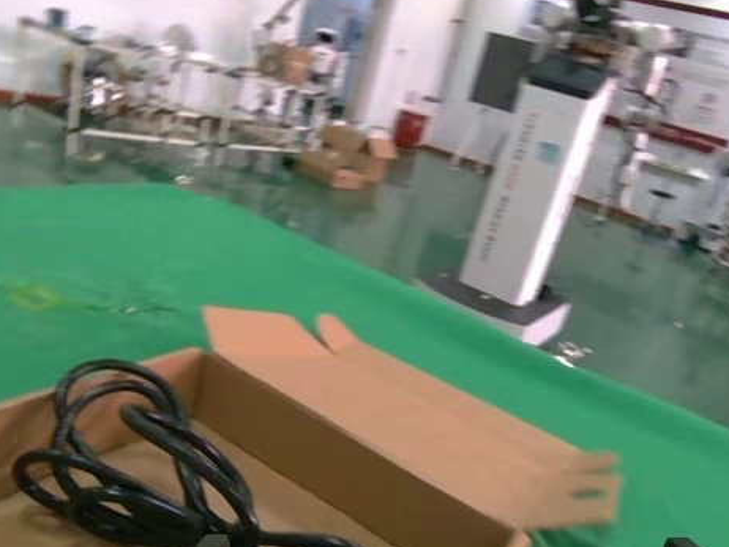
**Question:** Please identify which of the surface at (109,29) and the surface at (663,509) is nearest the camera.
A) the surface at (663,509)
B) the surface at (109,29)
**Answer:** A)

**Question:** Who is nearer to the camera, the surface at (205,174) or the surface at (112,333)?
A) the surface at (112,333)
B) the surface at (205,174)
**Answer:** A)

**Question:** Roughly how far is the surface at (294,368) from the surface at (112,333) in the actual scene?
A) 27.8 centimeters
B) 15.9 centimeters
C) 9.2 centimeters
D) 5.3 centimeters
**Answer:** B)

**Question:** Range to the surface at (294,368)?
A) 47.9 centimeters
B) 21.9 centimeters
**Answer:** A)

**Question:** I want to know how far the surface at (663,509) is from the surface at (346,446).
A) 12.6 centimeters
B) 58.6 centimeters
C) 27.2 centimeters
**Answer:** C)

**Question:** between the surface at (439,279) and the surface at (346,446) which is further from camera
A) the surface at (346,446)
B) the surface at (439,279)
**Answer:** B)

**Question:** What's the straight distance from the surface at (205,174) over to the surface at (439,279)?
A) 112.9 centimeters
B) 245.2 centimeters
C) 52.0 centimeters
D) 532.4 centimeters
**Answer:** B)

